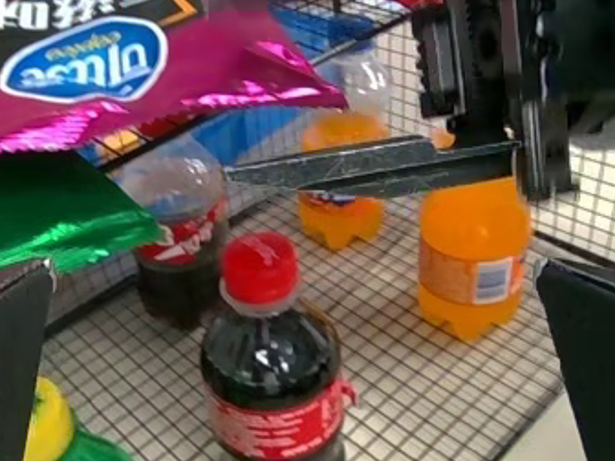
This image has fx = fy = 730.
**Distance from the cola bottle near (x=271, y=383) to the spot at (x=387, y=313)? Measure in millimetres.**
Roughly 198mm

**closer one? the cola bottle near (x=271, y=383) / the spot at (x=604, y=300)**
The spot at (x=604, y=300)

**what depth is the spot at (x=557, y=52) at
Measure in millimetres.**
Roughly 170mm

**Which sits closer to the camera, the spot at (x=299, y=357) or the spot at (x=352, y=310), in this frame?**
The spot at (x=299, y=357)

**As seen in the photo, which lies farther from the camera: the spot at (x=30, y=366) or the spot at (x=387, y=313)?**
The spot at (x=387, y=313)

